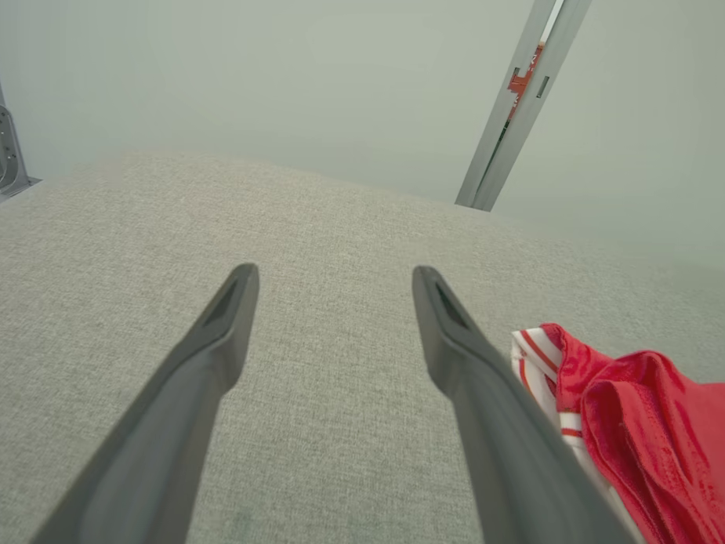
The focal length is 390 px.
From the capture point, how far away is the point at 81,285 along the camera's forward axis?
0.744 feet

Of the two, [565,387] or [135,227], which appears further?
[135,227]

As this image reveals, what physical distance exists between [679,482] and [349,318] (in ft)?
0.582

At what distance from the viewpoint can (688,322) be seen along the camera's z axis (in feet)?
1.139

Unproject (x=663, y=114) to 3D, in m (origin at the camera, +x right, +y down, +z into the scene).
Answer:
(0.503, -0.265, 0.659)

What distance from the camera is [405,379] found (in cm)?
22.9

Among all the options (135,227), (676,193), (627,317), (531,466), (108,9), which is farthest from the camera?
(676,193)

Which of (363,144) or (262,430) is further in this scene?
(363,144)

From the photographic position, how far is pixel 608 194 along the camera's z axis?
746 mm

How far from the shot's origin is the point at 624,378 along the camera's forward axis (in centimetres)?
20.4

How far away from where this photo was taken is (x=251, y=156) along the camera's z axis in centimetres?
73.8

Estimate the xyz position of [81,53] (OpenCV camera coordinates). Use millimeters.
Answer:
(-533, -416, 641)

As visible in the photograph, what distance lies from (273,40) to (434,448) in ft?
2.187

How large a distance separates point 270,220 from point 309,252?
5.4cm

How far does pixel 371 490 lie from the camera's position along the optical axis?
0.589 feet

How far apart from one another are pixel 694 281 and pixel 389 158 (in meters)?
0.482

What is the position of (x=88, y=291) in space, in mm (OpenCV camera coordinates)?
(-174, 13, 224)

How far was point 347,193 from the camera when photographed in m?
0.417

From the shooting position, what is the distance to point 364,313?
0.859 ft

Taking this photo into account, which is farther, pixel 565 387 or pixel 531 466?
pixel 565 387

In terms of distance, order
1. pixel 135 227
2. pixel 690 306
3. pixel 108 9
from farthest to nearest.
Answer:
pixel 108 9 > pixel 690 306 > pixel 135 227

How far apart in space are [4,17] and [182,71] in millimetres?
364

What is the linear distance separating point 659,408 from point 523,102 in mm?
600
